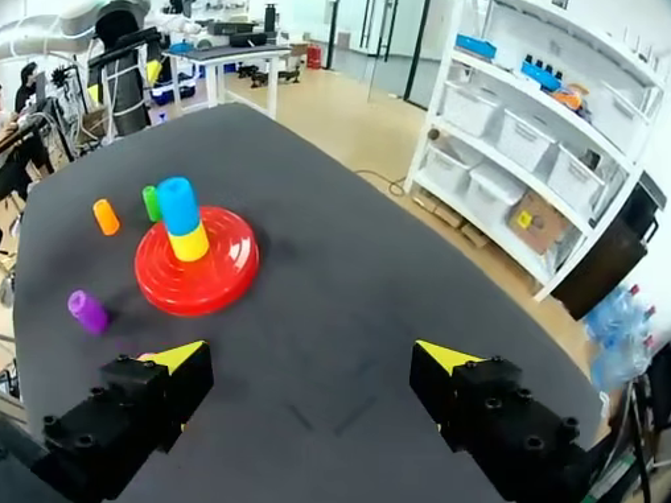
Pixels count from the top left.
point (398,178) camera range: 1.83 meters.
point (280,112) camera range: 2.38 meters.
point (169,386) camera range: 0.07 meters.
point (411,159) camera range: 2.05 meters.
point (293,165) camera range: 0.52 meters.
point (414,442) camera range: 0.23 meters.
